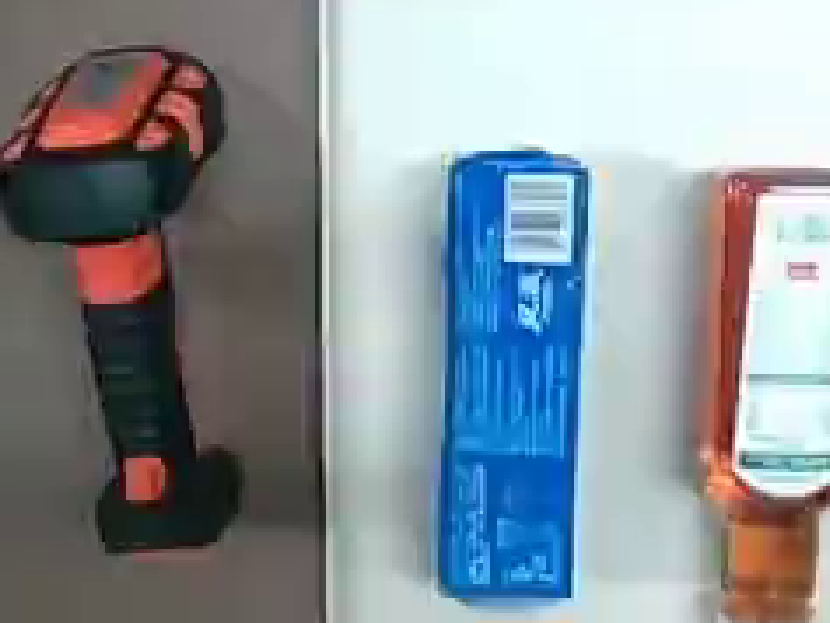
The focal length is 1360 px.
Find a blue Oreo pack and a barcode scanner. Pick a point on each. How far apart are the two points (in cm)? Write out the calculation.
Blue Oreo pack: pixel (516, 253), depth: about 51.4 cm
Barcode scanner: pixel (103, 159), depth: about 46.7 cm
Offset across the image: about 14.3 cm
Depth offset = 51.4 - 46.7 = 4.7 cm
Distance = sqrt(offset across the image^2 + depth offset^2) = sqrt(14.3^2 + 4.7^2) = 15.1 cm
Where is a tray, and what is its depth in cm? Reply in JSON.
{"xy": [670, 33], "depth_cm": 55.2}
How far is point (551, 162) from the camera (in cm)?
50.9
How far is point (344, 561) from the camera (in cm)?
59.6
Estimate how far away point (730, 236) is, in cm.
52.6
